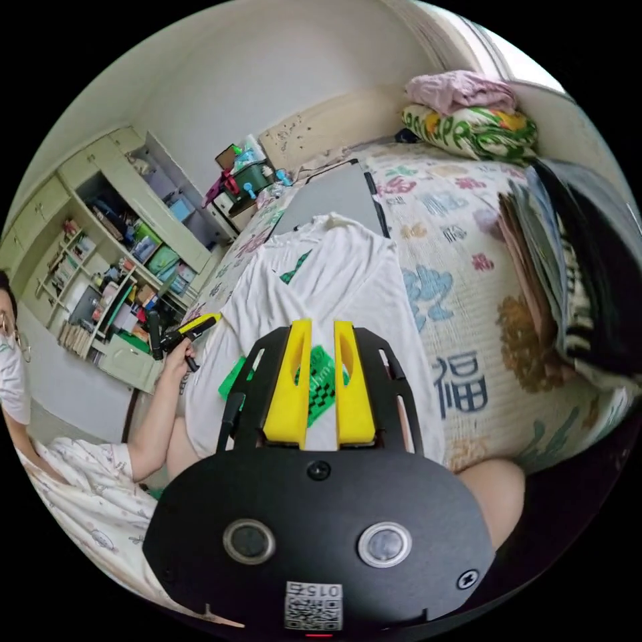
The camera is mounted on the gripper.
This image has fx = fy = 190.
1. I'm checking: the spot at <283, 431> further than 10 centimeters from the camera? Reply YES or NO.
NO
